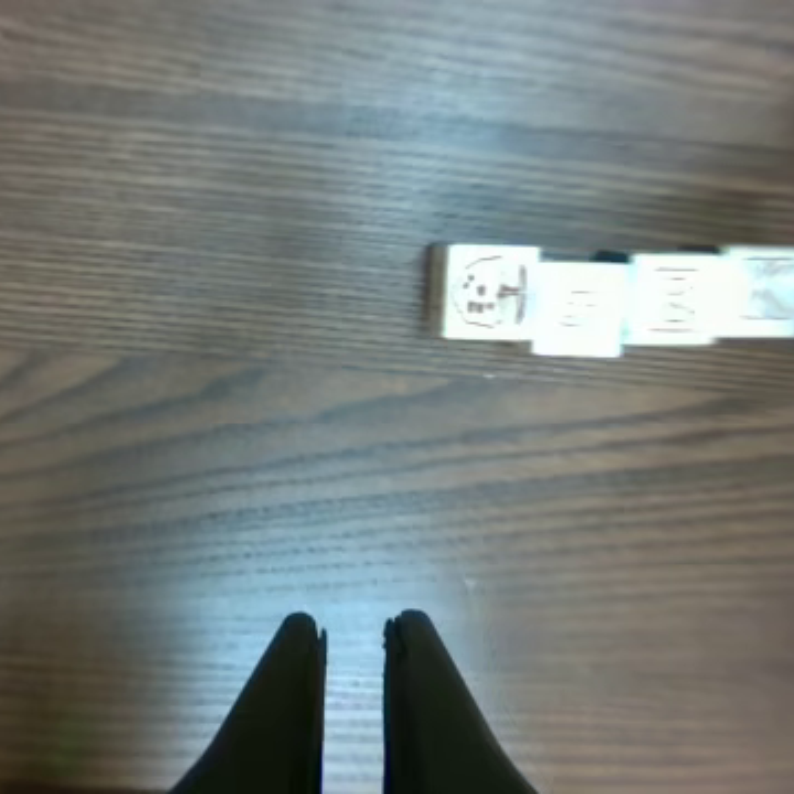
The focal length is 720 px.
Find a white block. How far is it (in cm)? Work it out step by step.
Location: (481, 276)
Edges: (437, 293), (532, 293)
Size in pixels = 532 - 437 = 95 px
Actual size ≈ 3.0 cm
Depth = focal length * actual size / size in pixels = 720 * 3.0 / 95 = 22.7 cm
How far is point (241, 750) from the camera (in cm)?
6.1
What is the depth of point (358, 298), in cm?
25.7
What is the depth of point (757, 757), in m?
0.309
